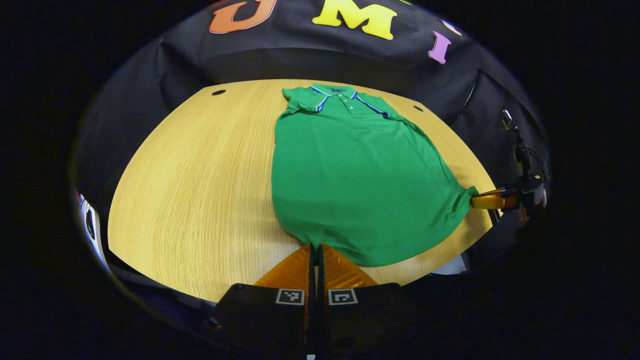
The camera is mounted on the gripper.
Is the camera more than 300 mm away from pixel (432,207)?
No.
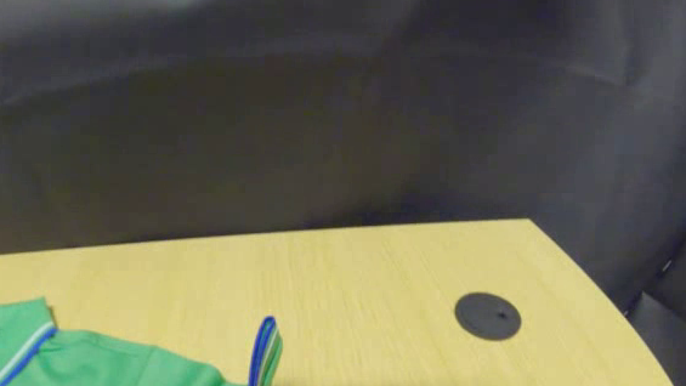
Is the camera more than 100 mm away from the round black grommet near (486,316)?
Yes.
